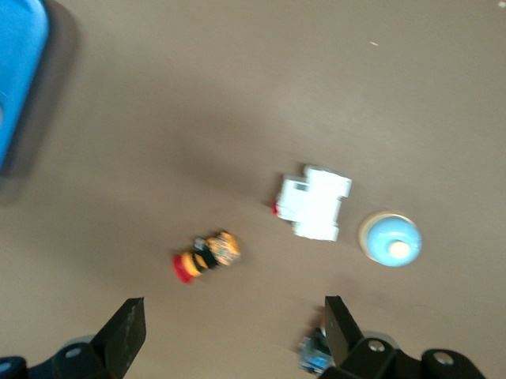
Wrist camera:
1. For the blue-red button at pixel (316, 354), what's the left/right correction for the gripper (centimetres)? No need to be exact.
9 cm right
2. Forward distance along the gripper's pointing direction, fingertips to the blue-red button at pixel (316, 354) (centimetres)? No need to be exact.
19 cm
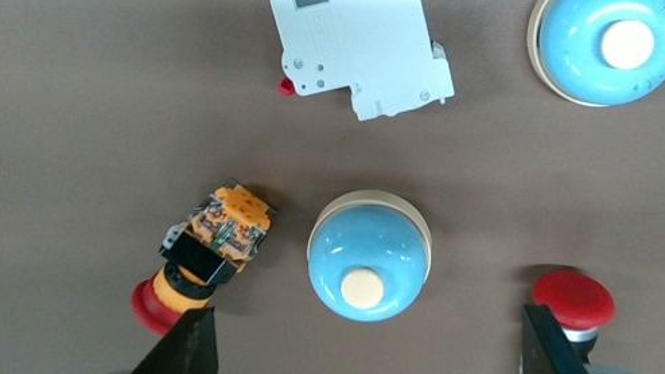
3. For the red mushroom push-button at pixel (571, 300), what's the left/right correction for the gripper (centimetres)? No need to be exact.
9 cm right
4. Forward distance along the gripper's pointing direction, fingertips to the red mushroom push-button at pixel (571, 300) (centimetres)? No need to be exact.
8 cm
